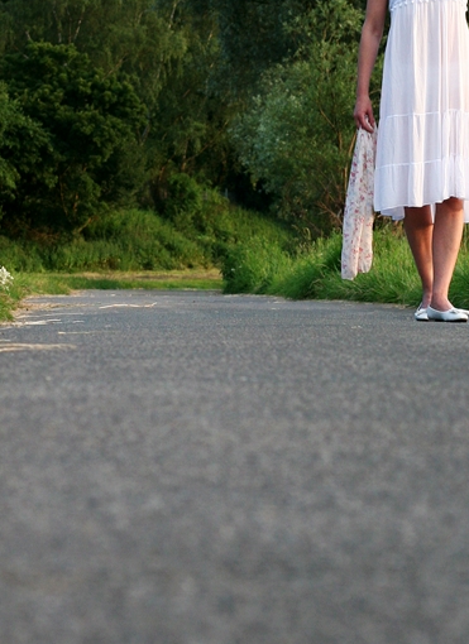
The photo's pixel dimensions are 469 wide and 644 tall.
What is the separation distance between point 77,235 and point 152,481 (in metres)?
46.2

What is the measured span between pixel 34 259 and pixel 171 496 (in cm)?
4283

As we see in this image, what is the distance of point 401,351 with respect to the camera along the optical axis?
4.81 metres

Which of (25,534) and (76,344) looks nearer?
(25,534)

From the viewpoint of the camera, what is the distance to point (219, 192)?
189 ft

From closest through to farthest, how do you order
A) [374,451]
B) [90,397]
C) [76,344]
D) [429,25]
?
[374,451] → [90,397] → [76,344] → [429,25]

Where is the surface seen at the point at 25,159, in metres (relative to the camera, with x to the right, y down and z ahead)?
(-6.54, -5.09, 45.51)

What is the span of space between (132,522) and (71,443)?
0.68 m

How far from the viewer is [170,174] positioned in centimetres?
5543

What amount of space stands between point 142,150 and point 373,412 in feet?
158

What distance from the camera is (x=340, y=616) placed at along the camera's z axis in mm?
1728

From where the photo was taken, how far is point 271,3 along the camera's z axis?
2910 cm

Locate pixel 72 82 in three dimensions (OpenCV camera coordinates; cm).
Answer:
(-519, -768, 4649)

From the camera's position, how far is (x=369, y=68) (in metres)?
7.38

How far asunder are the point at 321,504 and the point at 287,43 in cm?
2662

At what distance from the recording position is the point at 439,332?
5887mm

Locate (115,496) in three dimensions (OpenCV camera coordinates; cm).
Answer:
(-19, 28, 232)

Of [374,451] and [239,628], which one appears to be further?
[374,451]

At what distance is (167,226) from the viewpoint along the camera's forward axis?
53.0 meters

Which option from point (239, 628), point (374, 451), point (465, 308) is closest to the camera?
point (239, 628)

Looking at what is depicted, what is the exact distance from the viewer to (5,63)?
47.0m

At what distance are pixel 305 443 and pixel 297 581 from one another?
0.98 metres

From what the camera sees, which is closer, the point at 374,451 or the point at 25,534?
the point at 25,534
